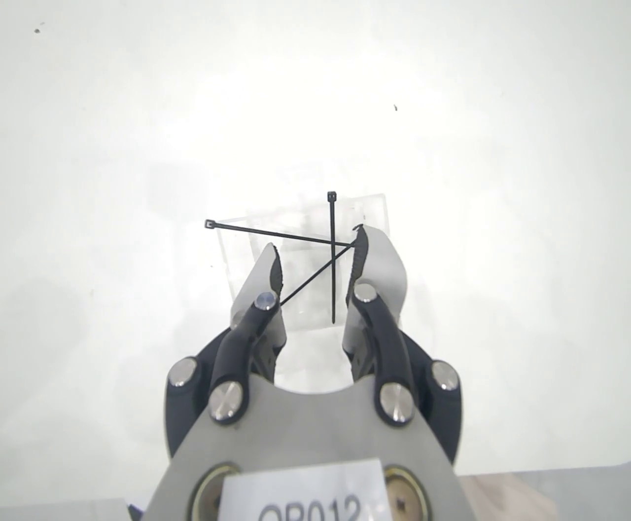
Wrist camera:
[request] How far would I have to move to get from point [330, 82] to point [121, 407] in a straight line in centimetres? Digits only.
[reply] 29.2
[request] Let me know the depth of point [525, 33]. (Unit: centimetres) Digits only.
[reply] 14.0
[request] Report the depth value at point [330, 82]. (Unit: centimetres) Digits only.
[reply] 14.7
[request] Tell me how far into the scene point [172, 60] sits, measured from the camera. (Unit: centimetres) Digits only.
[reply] 14.6
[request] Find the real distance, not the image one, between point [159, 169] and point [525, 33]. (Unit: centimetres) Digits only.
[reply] 25.7
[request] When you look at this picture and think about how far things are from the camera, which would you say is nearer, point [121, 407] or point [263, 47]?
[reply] point [263, 47]
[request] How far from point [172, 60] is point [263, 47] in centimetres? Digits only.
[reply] 6.2
